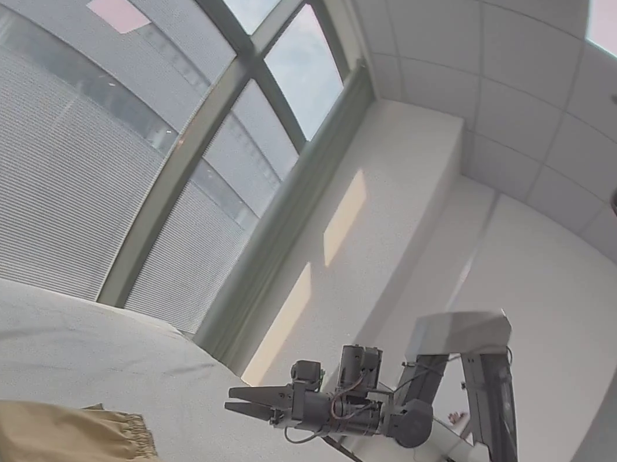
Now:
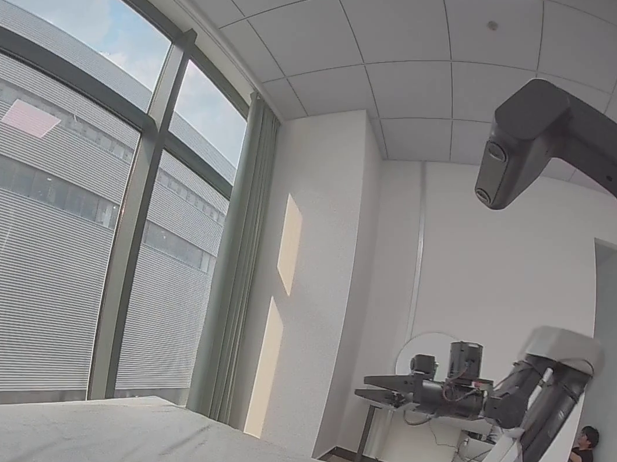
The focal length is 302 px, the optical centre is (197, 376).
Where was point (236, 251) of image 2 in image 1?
[290, 205]
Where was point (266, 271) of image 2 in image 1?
[312, 236]
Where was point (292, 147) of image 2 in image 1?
[376, 126]
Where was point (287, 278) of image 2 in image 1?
[330, 249]
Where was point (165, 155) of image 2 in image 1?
[251, 87]
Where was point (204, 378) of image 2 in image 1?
[214, 325]
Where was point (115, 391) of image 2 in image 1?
[126, 303]
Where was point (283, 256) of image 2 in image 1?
[333, 227]
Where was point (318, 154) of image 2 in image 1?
[400, 142]
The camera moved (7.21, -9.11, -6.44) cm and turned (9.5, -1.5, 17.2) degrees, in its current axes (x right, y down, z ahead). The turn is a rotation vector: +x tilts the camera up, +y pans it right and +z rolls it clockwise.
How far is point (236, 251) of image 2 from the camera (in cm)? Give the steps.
In image 1: (290, 205)
Lens distortion: too large to triangulate
Estimated depth ≈ 208.2 cm
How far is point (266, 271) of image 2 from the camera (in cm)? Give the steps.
In image 1: (312, 236)
Lens distortion: too large to triangulate
Estimated depth ≈ 230.1 cm
